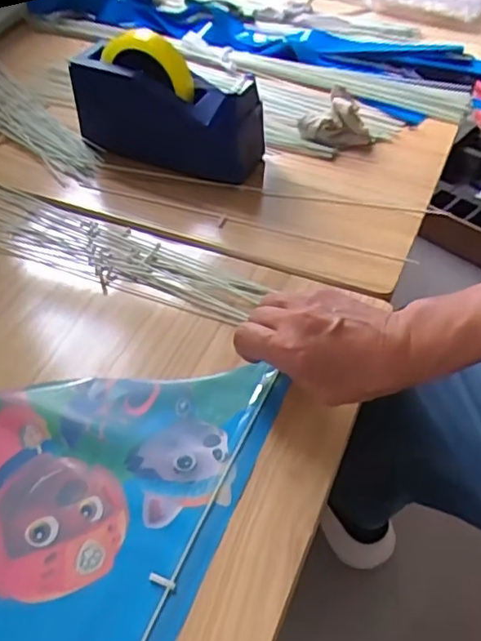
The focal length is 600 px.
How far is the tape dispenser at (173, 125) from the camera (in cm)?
62.7
